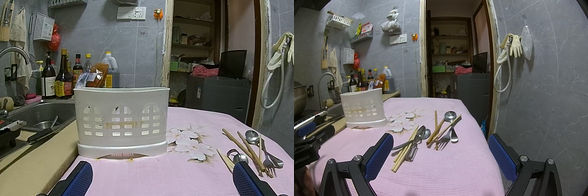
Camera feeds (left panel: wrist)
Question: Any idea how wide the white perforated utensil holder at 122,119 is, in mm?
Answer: 123 mm

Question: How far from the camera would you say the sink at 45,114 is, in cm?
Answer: 69 cm

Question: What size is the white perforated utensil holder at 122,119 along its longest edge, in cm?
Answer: 17 cm

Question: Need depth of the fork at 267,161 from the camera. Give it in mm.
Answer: 289 mm

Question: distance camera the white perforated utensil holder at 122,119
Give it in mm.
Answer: 287 mm

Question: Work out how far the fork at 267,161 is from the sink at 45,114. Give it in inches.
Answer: 35 in

